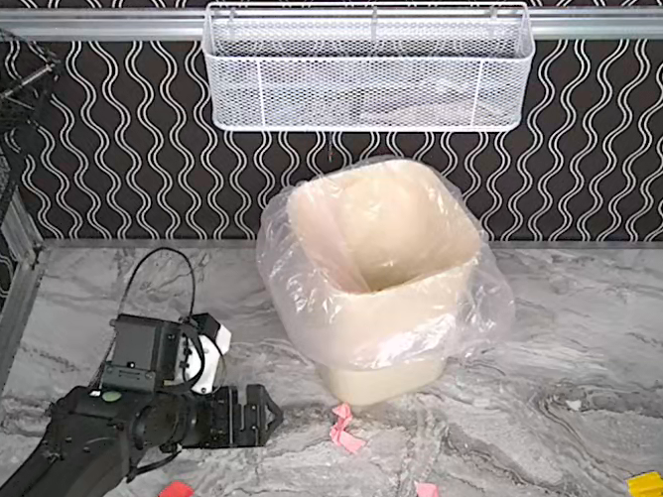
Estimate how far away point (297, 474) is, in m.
0.97
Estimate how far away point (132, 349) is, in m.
0.69
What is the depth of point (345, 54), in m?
0.60
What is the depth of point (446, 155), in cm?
114.3
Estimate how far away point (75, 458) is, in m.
0.57
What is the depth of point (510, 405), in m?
1.04
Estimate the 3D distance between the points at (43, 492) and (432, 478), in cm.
56.1
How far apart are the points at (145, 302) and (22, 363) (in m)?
0.20
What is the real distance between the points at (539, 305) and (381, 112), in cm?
42.0
